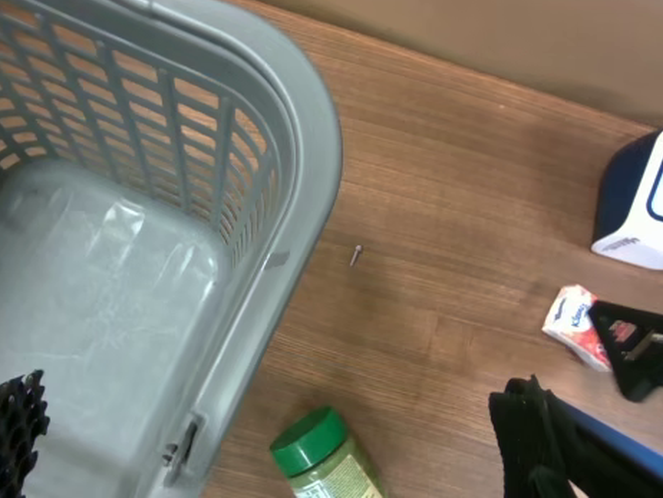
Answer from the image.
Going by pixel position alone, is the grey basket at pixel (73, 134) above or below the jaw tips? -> above
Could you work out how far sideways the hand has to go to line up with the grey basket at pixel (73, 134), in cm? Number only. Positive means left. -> 15.4
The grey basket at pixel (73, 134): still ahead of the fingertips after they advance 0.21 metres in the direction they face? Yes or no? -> yes
